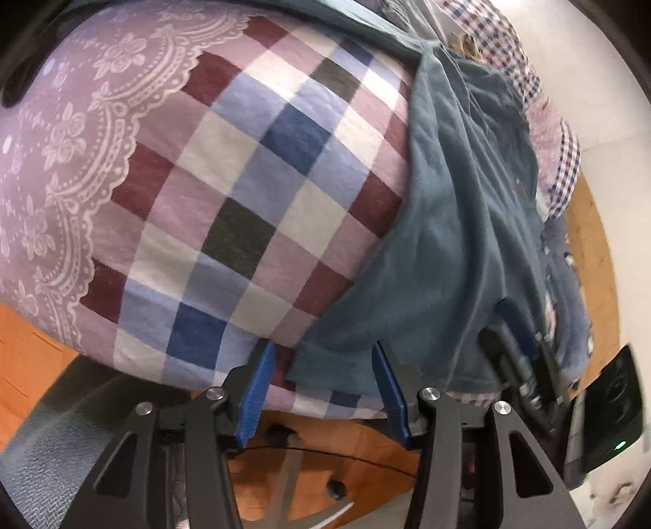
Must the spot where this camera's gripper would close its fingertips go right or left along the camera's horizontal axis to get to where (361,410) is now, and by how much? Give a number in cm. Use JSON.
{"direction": "right", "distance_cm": 2.8}

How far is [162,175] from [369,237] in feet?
0.319

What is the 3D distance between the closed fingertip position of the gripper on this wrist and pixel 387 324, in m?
0.040

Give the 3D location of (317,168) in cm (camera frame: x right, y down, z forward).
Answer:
(-0.1, -4.9, 10.0)

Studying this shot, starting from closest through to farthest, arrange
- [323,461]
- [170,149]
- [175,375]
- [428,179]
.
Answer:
1. [170,149]
2. [175,375]
3. [428,179]
4. [323,461]

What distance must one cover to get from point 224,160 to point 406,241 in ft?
0.310

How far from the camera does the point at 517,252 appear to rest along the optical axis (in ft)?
0.630

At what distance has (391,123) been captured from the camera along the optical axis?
0.116 metres

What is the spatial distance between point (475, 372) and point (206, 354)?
0.761 ft

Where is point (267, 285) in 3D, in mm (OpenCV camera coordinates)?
(-23, 1, 106)

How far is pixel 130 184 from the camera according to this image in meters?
0.071

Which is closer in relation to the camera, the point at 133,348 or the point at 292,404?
the point at 133,348

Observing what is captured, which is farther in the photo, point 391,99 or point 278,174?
point 391,99

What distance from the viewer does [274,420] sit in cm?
51.2

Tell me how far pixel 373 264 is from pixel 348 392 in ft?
0.260

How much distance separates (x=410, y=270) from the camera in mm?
132

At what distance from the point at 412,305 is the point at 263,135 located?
0.118 meters

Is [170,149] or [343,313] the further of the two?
[343,313]

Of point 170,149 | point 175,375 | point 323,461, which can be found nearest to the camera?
point 170,149

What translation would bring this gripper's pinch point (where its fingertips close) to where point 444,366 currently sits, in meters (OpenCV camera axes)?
(0.096, 0.030, 0.038)

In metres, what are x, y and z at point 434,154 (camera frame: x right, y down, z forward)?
(0.067, -0.074, 0.121)

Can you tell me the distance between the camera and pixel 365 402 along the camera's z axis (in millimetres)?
153

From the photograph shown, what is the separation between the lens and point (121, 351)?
82 mm

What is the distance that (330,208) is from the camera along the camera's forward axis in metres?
0.108

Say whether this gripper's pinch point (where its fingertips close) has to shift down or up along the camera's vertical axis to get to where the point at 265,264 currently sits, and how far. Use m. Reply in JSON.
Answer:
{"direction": "up", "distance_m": 0.042}

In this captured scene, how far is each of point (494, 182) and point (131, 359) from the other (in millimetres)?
316

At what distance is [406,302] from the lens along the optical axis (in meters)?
0.138
